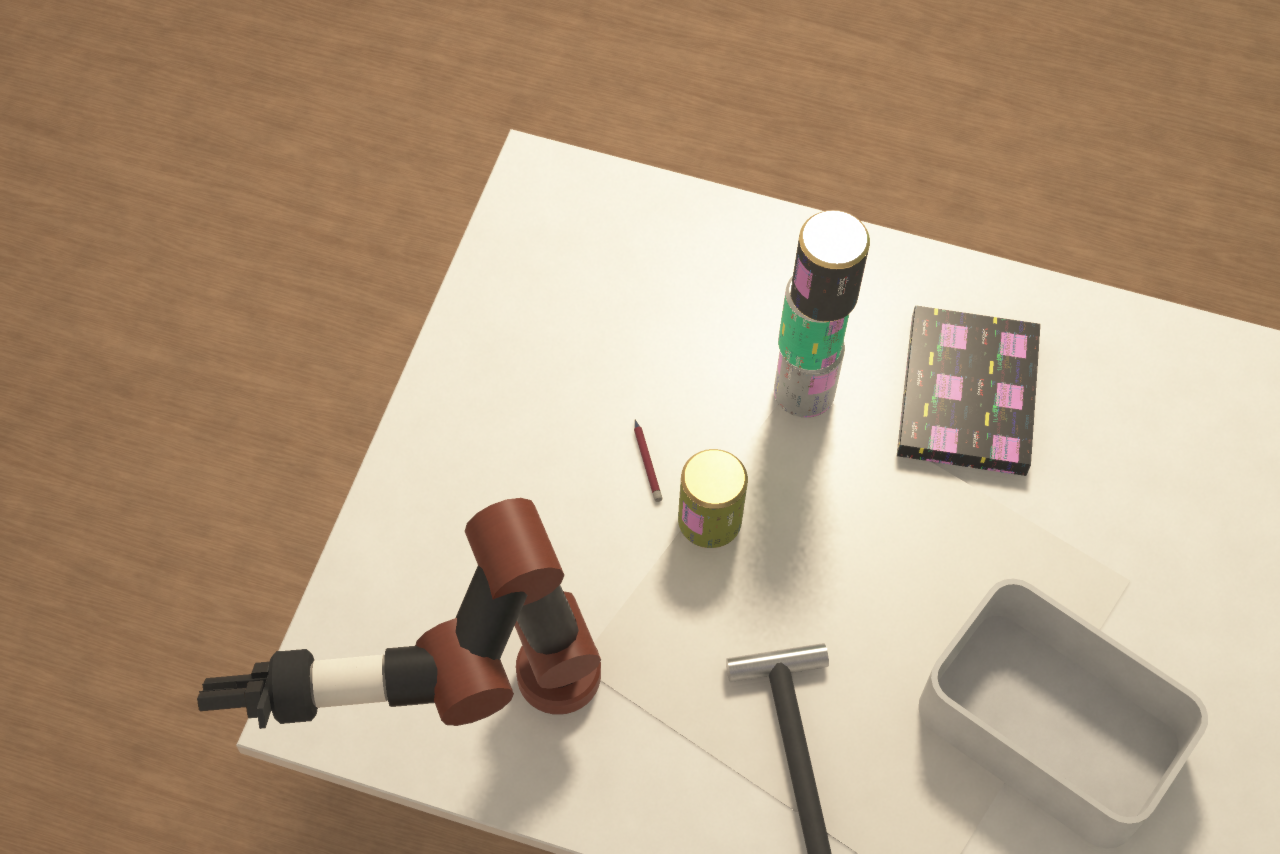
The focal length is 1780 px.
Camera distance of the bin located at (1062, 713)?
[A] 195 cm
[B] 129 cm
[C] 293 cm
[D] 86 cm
[A] 195 cm
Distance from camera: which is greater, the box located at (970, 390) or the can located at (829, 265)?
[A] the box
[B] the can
[A] the box
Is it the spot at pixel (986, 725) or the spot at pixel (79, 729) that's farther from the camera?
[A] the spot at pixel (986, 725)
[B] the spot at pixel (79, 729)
[B] the spot at pixel (79, 729)
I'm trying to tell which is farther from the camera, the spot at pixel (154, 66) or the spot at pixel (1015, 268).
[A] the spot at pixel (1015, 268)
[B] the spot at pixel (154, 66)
[B] the spot at pixel (154, 66)
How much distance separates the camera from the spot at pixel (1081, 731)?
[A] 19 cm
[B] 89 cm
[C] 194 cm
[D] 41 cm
[C] 194 cm
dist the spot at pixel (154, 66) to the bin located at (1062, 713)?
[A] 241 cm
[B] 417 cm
[A] 241 cm
